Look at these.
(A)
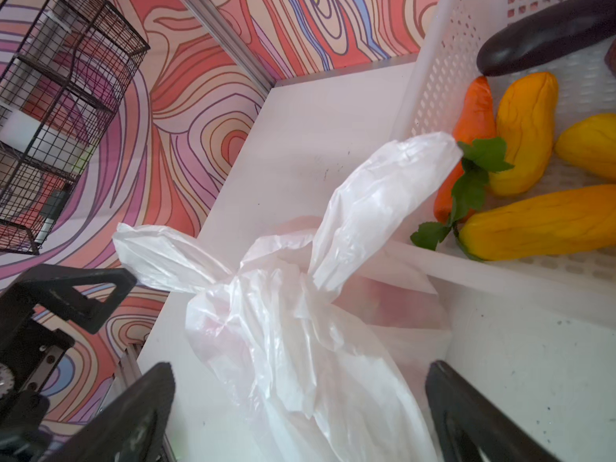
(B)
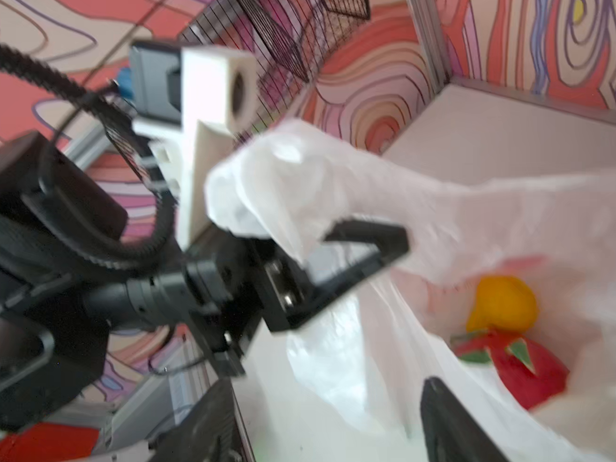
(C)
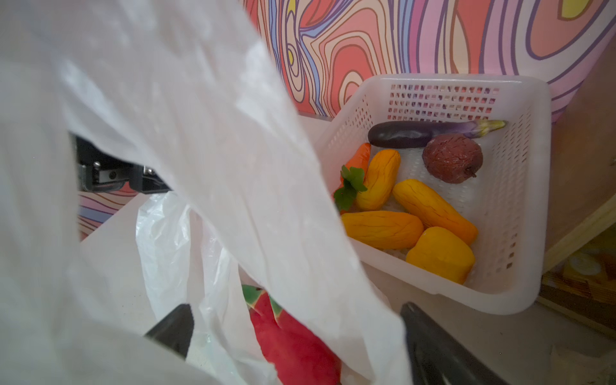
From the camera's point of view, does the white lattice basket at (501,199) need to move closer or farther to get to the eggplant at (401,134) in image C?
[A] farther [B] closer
[A] farther
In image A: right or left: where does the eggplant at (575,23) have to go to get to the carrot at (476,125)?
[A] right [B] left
[B] left
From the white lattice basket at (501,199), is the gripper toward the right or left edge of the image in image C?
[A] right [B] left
[B] left
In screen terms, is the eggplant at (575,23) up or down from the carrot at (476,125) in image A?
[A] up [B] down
[A] up
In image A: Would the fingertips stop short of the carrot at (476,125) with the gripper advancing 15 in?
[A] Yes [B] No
[B] No
